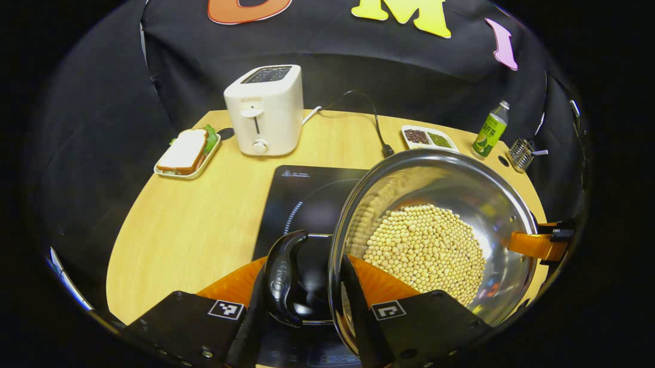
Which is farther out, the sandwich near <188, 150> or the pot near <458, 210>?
The sandwich.

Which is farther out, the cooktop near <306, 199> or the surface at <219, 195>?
The surface at <219, 195>.

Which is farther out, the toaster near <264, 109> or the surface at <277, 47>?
The surface at <277, 47>.

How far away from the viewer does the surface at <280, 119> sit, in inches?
Approximately 11.3 in.

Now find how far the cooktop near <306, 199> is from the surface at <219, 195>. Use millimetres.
Approximately 158 mm.

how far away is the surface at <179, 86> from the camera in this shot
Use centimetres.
Approximately 40.2 cm.

